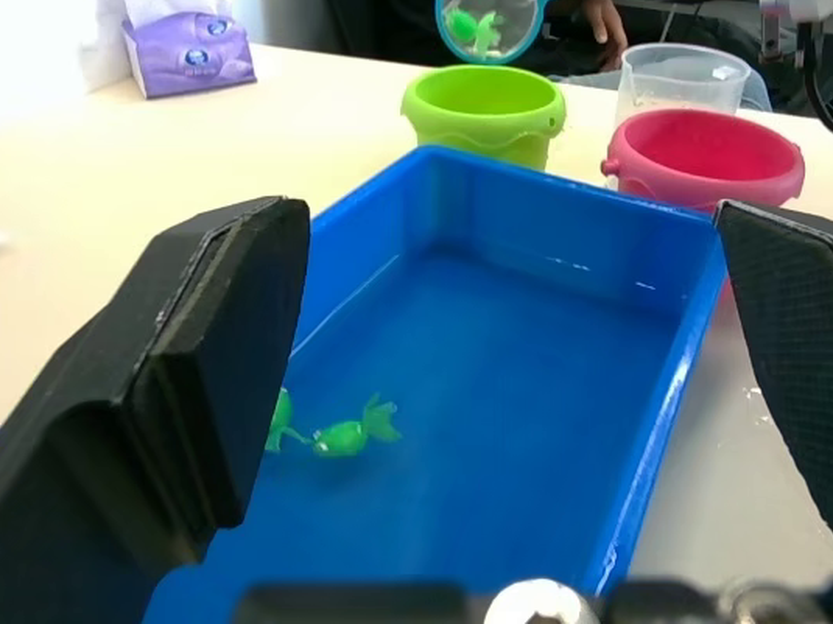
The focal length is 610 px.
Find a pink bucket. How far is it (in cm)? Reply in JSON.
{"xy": [687, 157], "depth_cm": 40.0}
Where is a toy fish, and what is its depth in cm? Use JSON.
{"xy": [344, 438], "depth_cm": 25.6}
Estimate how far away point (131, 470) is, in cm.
5.9
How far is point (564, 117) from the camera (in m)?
0.411
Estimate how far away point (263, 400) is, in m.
0.075
